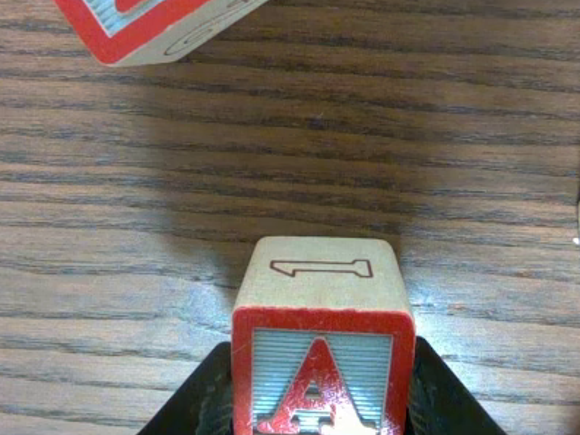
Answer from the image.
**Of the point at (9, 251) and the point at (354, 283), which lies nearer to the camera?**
The point at (354, 283)

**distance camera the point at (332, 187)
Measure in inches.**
About 3.9 inches

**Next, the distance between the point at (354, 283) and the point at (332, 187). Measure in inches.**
About 1.0 inches

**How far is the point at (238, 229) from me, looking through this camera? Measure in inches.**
About 4.1 inches

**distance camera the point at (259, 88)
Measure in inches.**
About 3.7 inches

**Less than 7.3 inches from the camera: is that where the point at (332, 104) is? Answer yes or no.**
Yes

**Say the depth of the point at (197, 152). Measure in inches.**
About 3.9 inches

